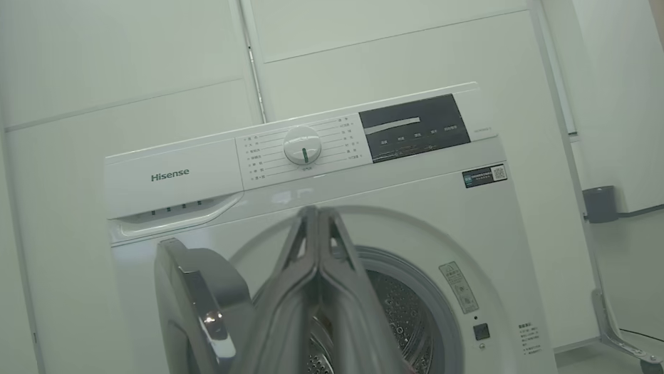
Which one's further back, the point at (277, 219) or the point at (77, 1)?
The point at (77, 1).
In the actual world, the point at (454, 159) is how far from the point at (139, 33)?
95.0 cm.
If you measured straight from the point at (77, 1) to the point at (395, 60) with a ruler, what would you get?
96.0 cm.
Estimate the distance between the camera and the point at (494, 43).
103.0 cm.
